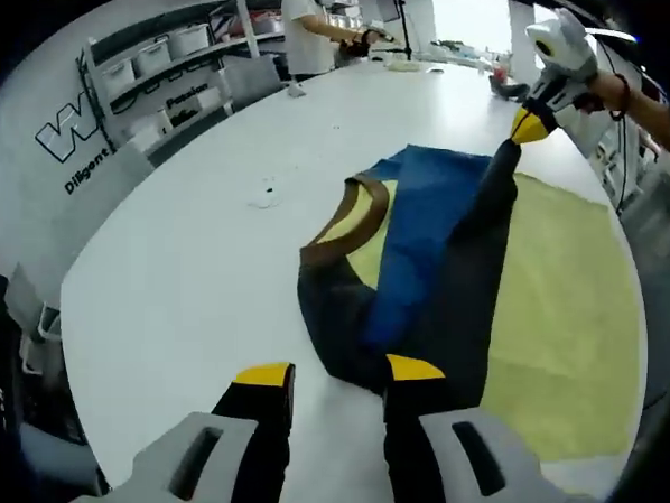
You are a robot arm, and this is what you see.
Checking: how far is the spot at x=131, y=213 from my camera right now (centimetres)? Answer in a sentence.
The distance from the camera to the spot at x=131, y=213 is 42.3 centimetres.

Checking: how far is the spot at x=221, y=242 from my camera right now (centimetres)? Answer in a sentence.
The distance from the camera to the spot at x=221, y=242 is 27.2 centimetres.

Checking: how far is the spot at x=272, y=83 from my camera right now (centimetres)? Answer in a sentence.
The distance from the camera to the spot at x=272, y=83 is 181.5 centimetres.

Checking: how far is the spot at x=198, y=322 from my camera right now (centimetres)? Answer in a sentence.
The distance from the camera to the spot at x=198, y=322 is 20.2 centimetres.

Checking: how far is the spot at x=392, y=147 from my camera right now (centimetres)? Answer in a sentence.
The distance from the camera to the spot at x=392, y=147 is 35.2 centimetres.

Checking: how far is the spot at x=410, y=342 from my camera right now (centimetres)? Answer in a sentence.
The distance from the camera to the spot at x=410, y=342 is 14.2 centimetres.

